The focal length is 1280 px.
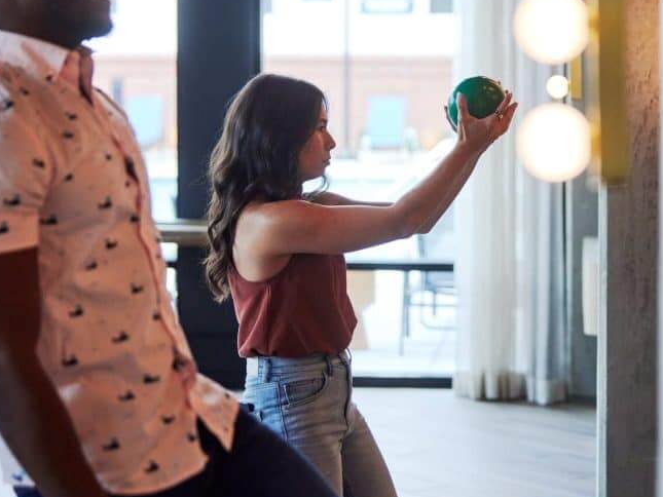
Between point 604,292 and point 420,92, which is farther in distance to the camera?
point 420,92

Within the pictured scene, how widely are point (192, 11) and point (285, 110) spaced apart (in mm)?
3701

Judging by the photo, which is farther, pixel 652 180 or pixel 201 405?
pixel 652 180

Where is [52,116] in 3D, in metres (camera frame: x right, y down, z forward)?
(-0.30, -0.14, 1.38)

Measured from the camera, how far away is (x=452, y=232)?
5.98 metres

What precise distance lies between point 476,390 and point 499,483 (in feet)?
4.72

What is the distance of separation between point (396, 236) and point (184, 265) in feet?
12.1

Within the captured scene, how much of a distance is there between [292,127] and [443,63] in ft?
12.0

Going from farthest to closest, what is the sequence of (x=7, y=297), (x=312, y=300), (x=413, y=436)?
(x=413, y=436), (x=312, y=300), (x=7, y=297)

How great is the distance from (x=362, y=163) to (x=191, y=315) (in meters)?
1.05

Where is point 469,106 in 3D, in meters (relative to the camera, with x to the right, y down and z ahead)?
(0.25, -0.26, 2.31)

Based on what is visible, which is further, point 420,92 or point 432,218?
point 420,92

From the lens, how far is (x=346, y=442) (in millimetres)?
2385

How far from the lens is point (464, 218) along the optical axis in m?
5.62

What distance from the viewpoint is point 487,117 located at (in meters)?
2.31

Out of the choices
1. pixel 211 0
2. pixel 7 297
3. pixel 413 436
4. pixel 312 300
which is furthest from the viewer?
pixel 211 0

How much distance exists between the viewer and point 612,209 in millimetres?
2457

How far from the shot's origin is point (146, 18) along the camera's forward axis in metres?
6.06

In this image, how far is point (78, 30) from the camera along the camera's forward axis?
1.45m

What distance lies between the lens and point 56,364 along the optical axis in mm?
1366

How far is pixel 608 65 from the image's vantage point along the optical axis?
6.96 feet

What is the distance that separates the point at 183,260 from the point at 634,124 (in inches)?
148

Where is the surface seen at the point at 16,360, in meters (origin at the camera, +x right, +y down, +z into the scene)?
(-0.31, 0.11, 1.27)
